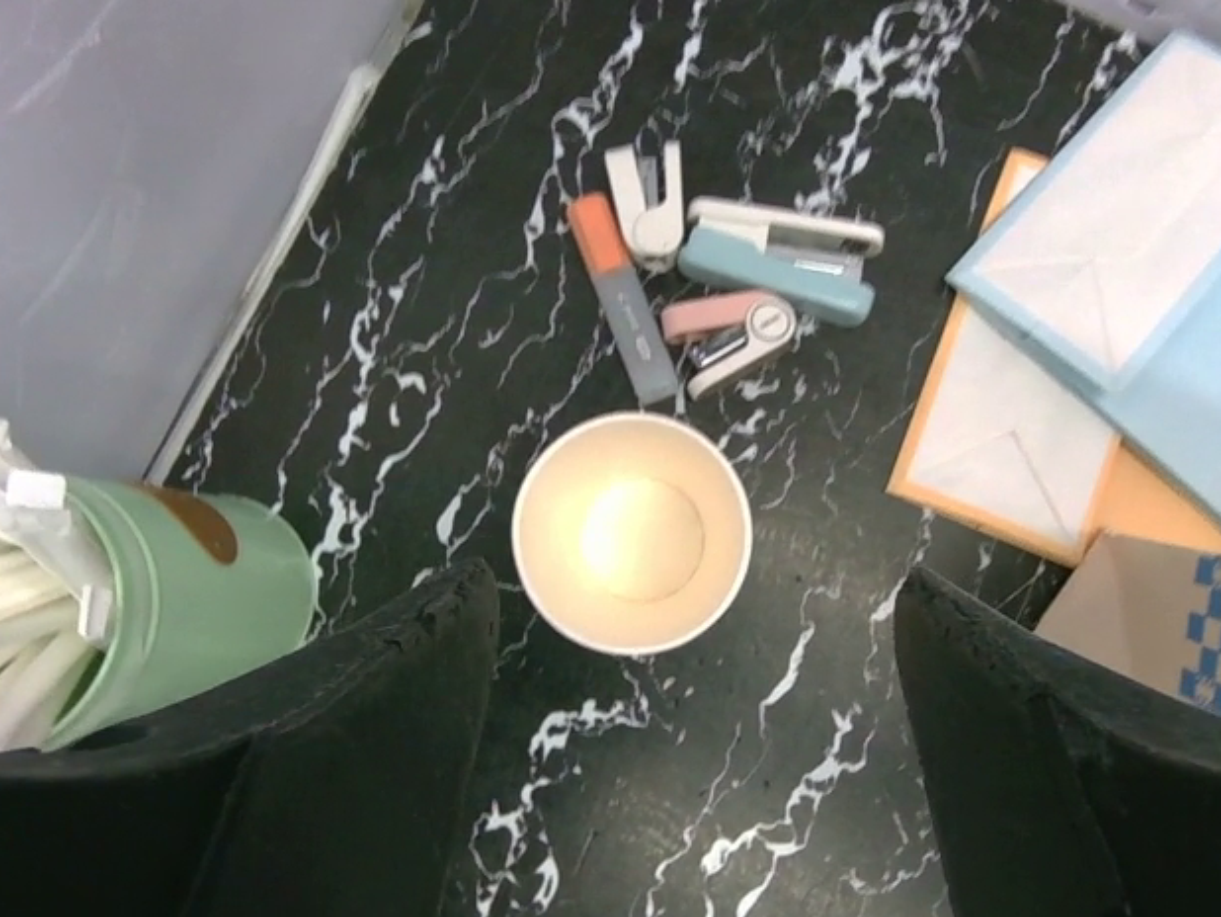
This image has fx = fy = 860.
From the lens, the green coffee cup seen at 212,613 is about 14.1 in away.
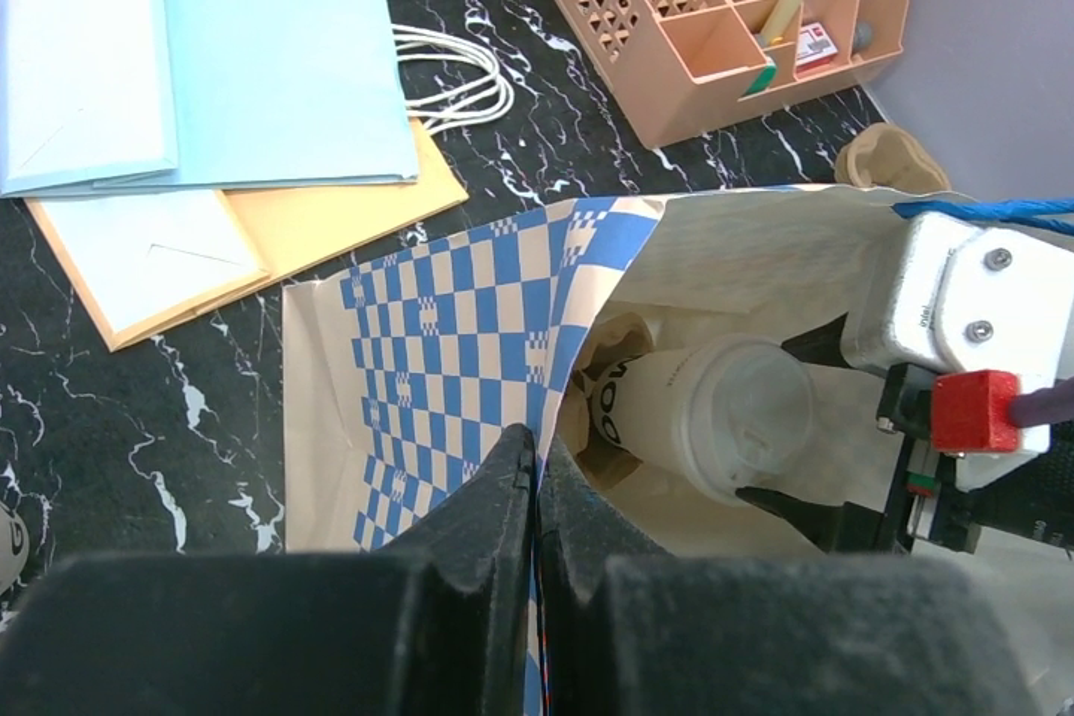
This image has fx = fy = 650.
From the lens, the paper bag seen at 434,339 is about 7.5 in away.
